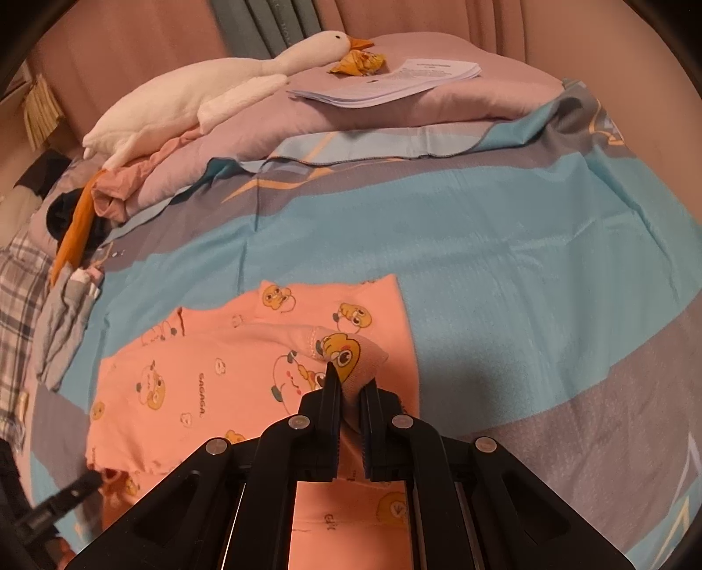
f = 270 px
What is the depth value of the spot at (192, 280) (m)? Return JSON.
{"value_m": 0.262}
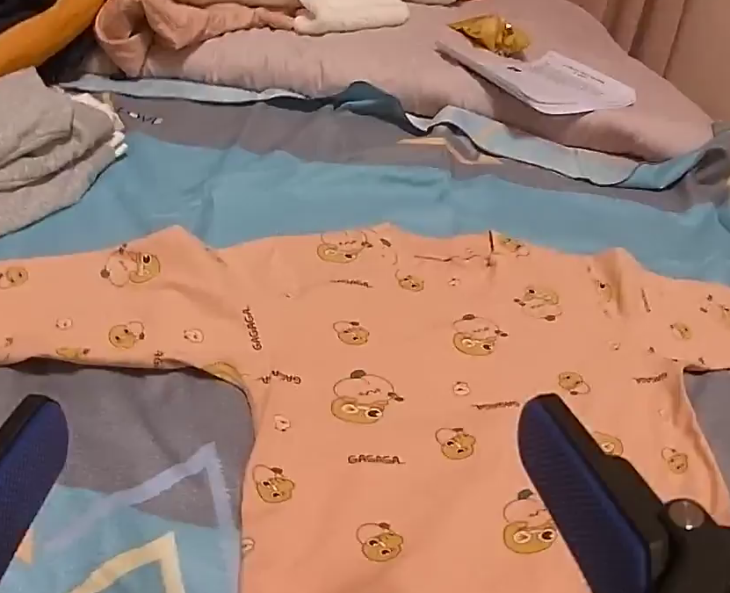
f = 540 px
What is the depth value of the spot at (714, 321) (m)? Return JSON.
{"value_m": 0.473}
